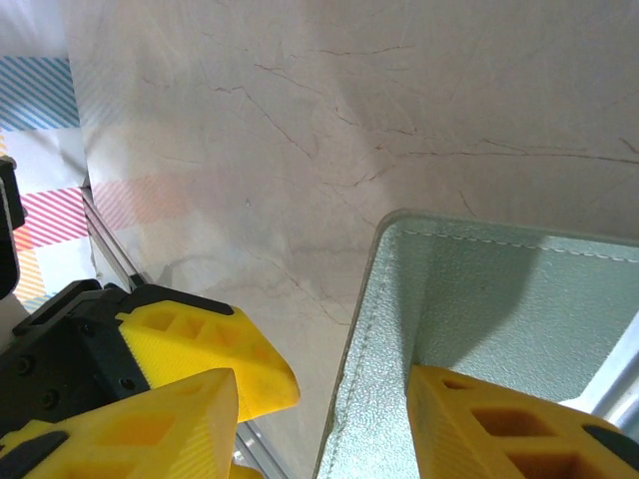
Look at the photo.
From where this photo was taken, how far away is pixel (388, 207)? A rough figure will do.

0.14 m.

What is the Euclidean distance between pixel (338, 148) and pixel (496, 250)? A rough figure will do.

0.09 m.

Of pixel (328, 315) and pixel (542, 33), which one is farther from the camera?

Pixel (328, 315).

